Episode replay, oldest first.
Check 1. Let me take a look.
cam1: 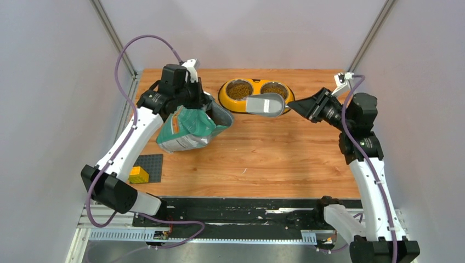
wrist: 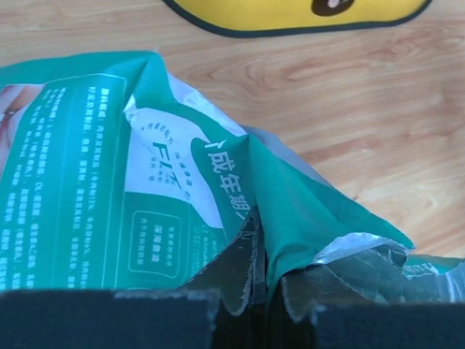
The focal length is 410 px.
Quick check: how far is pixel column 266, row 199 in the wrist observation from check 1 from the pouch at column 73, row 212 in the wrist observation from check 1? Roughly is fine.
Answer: As the crow flies, pixel column 266, row 199 in the wrist observation from check 1 to the pouch at column 73, row 212 in the wrist observation from check 1 is 5 inches.
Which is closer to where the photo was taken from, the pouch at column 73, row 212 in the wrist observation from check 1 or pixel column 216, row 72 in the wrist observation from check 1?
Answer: Of the pouch at column 73, row 212 in the wrist observation from check 1 and pixel column 216, row 72 in the wrist observation from check 1, the camera is closer to the pouch at column 73, row 212 in the wrist observation from check 1.
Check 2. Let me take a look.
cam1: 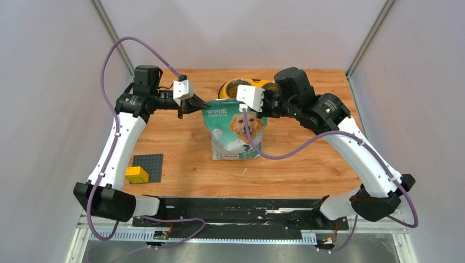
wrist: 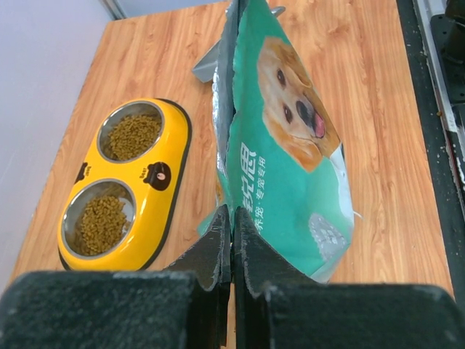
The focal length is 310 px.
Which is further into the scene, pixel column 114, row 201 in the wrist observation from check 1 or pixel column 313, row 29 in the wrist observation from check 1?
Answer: Between pixel column 114, row 201 in the wrist observation from check 1 and pixel column 313, row 29 in the wrist observation from check 1, the more distant from the lens is pixel column 313, row 29 in the wrist observation from check 1.
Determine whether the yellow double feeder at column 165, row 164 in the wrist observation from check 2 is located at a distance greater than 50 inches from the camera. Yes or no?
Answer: no
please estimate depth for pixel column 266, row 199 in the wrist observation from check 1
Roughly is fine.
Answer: The distance from the camera to pixel column 266, row 199 in the wrist observation from check 1 is 5 inches.
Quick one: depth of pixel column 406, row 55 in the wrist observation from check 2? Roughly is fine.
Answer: The depth at pixel column 406, row 55 in the wrist observation from check 2 is 22 inches.
